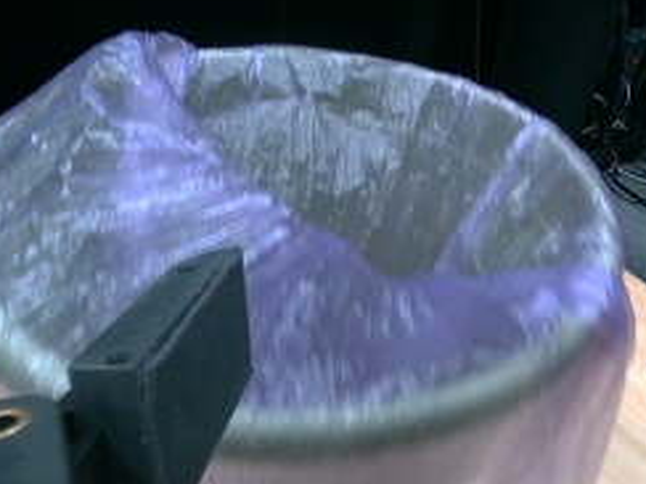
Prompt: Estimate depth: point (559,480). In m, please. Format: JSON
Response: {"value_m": 0.16}

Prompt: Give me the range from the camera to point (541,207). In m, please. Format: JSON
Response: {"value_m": 0.21}

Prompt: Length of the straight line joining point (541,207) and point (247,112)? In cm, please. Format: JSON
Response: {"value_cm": 13}

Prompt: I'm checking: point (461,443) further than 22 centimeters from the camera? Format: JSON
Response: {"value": false}

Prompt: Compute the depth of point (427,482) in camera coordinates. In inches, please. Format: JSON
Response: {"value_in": 5}

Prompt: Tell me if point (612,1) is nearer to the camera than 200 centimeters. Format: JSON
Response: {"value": true}

